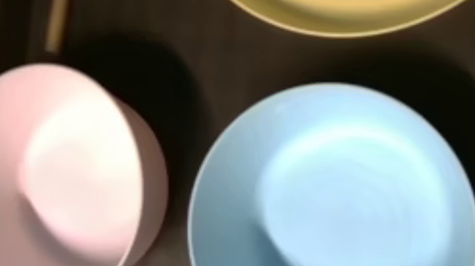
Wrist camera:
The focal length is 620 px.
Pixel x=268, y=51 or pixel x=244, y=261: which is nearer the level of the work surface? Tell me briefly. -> Pixel x=268, y=51 is lower.
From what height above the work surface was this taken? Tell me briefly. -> The camera is at 11.4 inches.
